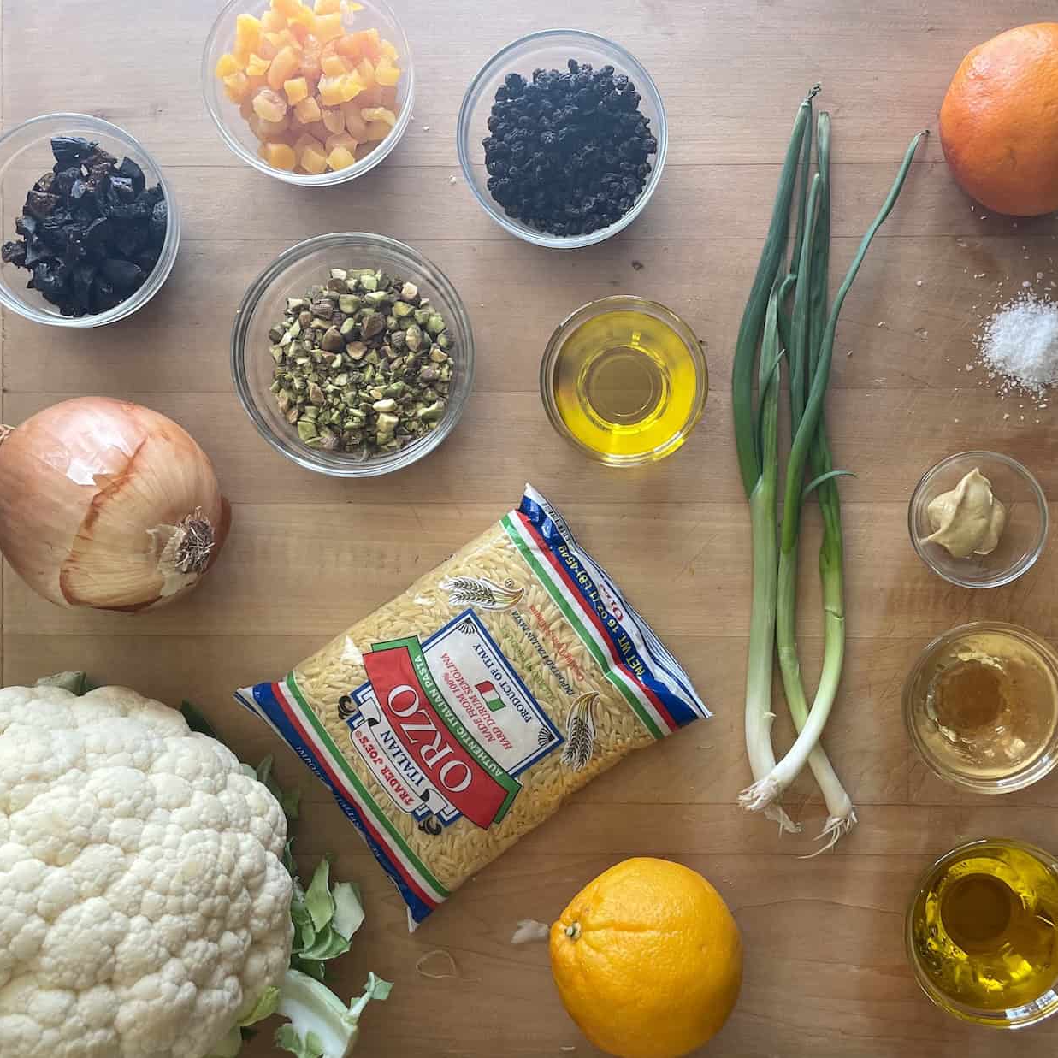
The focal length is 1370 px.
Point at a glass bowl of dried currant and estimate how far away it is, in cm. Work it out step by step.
Position in the image: (563, 138)
Endpoints: (555, 29), (569, 248)
Apparent size = sqrt((569 - 555)**2 + (248 - 29)**2) = 219 px
True size ~ 9.7 cm
Distance from the camera = focal length * true size / apparent size = 1370 * 9.7 / 219 = 60.7 cm
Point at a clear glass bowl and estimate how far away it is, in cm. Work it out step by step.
Position in the image: (303, 278)
Endpoints: (270, 442), (404, 245)
Apparent size = sqrt((404 - 270)**2 + (442 - 245)**2) = 238 px
True size ~ 10.9 cm
Distance from the camera = focal length * true size / apparent size = 1370 * 10.9 / 238 = 62.7 cm
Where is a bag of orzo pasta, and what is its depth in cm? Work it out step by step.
Position in the image: (480, 700)
Endpoints: (336, 794), (627, 605)
Apparent size = sqrt((627 - 336)**2 + (794 - 605)**2) = 347 px
True size ~ 15.3 cm
Distance from the camera = focal length * true size / apparent size = 1370 * 15.3 / 347 = 60.4 cm
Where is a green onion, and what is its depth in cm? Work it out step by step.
Position in the image: (765, 452)
Endpoints: (765, 807), (815, 85)
Apparent size = sqrt((815 - 765)**2 + (807 - 85)**2) = 724 px
True size ~ 32.7 cm
Distance from the camera = focal length * true size / apparent size = 1370 * 32.7 / 724 = 61.9 cm
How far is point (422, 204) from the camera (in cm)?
63.0
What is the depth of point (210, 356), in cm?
63.0
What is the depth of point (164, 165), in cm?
63.0
